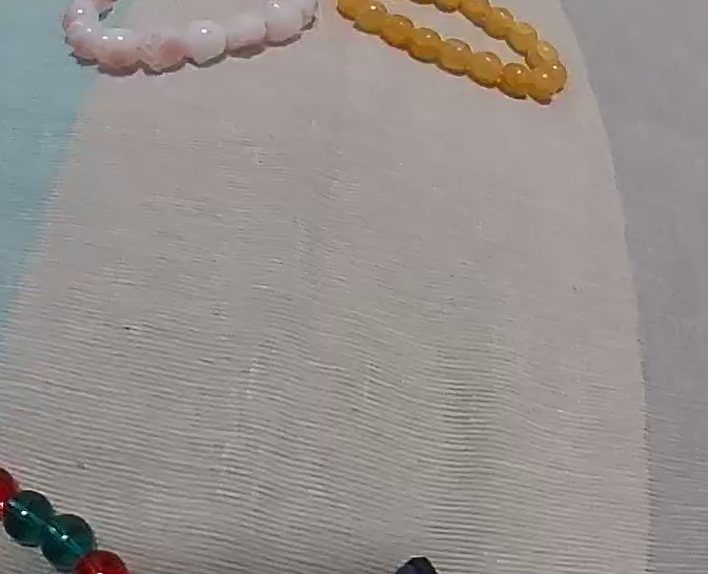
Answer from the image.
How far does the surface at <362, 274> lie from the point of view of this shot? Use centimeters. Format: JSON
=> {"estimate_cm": 14.6}
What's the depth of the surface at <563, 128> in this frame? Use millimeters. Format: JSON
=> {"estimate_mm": 192}
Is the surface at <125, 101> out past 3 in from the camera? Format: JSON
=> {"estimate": true}
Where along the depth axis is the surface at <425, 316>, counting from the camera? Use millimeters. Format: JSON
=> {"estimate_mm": 144}
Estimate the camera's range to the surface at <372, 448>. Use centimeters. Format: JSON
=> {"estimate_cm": 12.5}
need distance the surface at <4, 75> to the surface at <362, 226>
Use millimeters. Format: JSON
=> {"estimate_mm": 111}
